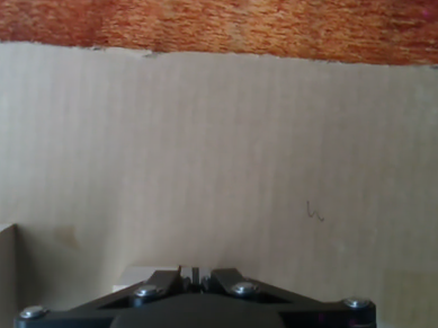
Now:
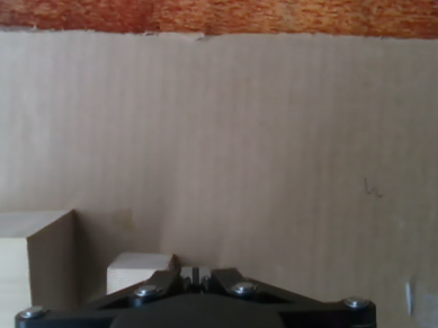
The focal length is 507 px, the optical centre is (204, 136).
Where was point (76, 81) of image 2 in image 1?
[20, 94]
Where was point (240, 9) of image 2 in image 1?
[190, 27]
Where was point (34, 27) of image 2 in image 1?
out of view
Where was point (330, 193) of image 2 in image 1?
[273, 215]
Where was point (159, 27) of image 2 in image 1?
[107, 42]
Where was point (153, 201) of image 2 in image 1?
[96, 217]
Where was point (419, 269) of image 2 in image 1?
[358, 294]
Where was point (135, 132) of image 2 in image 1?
[80, 147]
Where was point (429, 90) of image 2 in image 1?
[374, 116]
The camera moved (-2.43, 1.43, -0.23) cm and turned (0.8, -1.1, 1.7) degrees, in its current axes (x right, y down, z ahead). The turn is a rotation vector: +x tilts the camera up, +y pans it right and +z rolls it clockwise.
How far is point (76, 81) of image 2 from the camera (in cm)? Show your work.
In image 1: (20, 94)
Lens distortion: small
Corrected for the turn = (20, 94) rotated by (-0.8, 1.1, -1.7) degrees = (30, 107)
Parallax in x = 30 - 76 = -46 px
Pixels from centre = 30 - 204 = -174 px
Depth = (focal length * move right - pixels from centre * move ahead) / parallax = (507 * (-2.43) - (-174) * (-0.23)) / (-46) = (-1232.01 - 40.02) / (-46) = -1272.03 / (-46) = 27.7 cm
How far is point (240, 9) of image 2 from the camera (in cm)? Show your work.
In image 1: (190, 27)
Lens distortion: small
Corrected for the turn = (190, 27) rotated by (-0.8, 1.1, -1.7) degrees = (197, 35)
Parallax in x = 197 - 240 = -43 px
Pixels from centre = 197 - 204 = -7 px
Depth = (focal length * move right - pixels from centre * move ahead) / parallax = (507 * (-2.43) - (-7) * (-0.23)) / (-43) = (-1232.01 - 1.61) / (-43) = -1233.62 / (-43) = 28.7 cm
